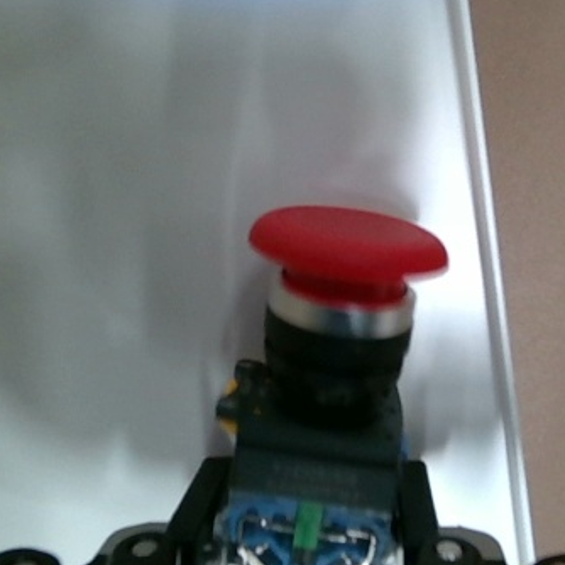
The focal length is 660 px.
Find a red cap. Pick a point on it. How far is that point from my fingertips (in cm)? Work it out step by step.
Where the fingertips would meet: pixel (317, 499), depth ≈ 16.4 cm
Red cap: pixel (340, 254), depth ≈ 12.7 cm
Ahead = object depth - fingertip depth = 12.7 - 16.4 = -3.7 cm
Right of the fingertips ≈ 0.7 cm
Down from the fingertips ≈ -6.1 cm
Distance = √(ahead² + right² + down²) = √((-3.7)² + 0.7² + (-6.1)²) = 7.2 cm
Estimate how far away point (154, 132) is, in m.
0.153
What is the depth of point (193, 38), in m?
0.149
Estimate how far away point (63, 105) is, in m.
0.152
